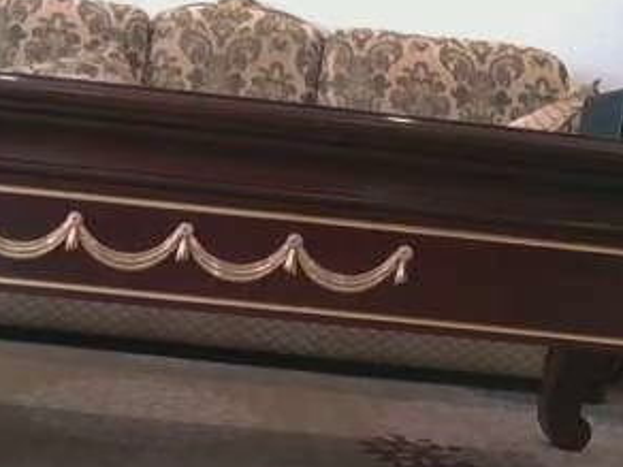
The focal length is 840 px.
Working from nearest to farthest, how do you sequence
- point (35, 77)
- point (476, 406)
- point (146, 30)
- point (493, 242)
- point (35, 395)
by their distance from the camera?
point (35, 77) → point (493, 242) → point (35, 395) → point (476, 406) → point (146, 30)

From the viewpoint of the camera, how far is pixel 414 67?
2623 mm

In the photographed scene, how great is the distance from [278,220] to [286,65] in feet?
6.045

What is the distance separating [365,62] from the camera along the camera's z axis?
261.8cm

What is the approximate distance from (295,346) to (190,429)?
61.2cm

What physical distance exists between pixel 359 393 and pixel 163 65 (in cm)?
124.3

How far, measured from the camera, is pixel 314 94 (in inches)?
102.93

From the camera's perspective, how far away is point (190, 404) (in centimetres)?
159.8

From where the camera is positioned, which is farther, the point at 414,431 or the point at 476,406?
the point at 476,406

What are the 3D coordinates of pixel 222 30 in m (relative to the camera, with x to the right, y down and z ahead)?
(-0.273, -0.610, 2.600)

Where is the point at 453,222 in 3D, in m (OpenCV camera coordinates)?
(0.139, -0.009, 0.860)

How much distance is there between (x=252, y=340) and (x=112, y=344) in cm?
34.4

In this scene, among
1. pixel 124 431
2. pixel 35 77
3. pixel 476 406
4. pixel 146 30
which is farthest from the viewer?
pixel 146 30

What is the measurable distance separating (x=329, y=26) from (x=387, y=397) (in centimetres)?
147.7

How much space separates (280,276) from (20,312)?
50.07 inches

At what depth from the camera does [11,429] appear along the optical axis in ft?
4.240

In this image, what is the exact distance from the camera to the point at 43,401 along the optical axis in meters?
1.475

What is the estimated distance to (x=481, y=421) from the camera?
1760 mm

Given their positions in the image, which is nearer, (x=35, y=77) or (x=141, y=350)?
(x=35, y=77)

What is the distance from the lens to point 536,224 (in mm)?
870

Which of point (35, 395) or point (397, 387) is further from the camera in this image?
point (397, 387)

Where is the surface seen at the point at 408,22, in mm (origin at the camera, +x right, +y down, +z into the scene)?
(314, -696, 2939)

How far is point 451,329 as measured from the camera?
870 millimetres
